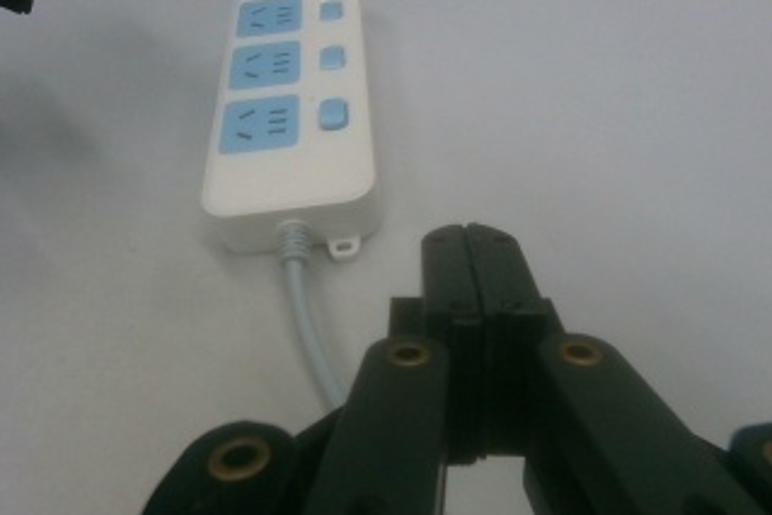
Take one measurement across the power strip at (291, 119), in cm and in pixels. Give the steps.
Actual size: about 7.0 cm
Endpoints: (214, 119), (369, 119)
Size in the image = 369 - 214 = 155 px
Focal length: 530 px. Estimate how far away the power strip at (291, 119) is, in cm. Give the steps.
Distance = focal length * actual size / size in the image = 530 * 7.0 / 155 = 23.9 cm
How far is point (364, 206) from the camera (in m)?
0.212
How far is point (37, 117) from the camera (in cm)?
28.5
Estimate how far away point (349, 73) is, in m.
0.251
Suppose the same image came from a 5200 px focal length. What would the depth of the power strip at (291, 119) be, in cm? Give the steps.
Distance = focal length * actual size / size in the image = 5200 * 7.0 / 155 = 234.8 cm
